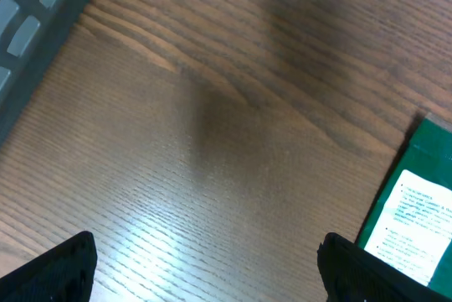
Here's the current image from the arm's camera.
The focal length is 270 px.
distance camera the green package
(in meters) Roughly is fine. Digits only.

0.20

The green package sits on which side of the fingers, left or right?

right

